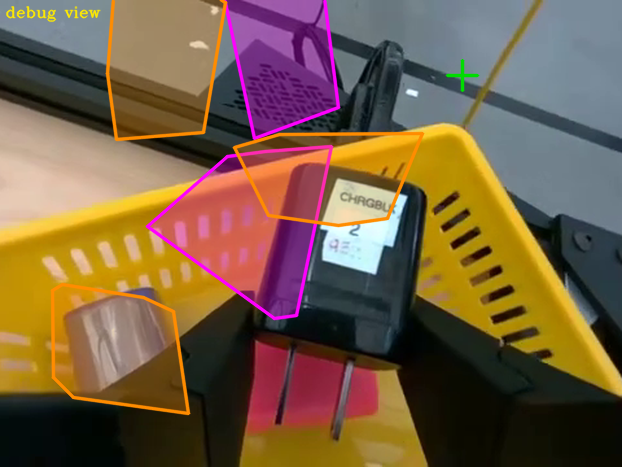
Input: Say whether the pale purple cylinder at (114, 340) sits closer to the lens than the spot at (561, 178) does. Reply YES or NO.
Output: YES
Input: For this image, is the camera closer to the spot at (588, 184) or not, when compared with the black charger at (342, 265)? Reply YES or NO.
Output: NO
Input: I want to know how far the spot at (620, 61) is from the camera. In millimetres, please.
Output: Depth: 1874 mm.
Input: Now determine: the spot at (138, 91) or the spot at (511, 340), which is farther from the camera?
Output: My answer is the spot at (138, 91).
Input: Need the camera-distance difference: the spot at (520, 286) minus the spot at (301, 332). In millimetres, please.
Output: The spot at (520, 286) sits 53 mm further back.
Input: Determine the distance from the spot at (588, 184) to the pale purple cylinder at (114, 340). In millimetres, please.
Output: ~1703 mm
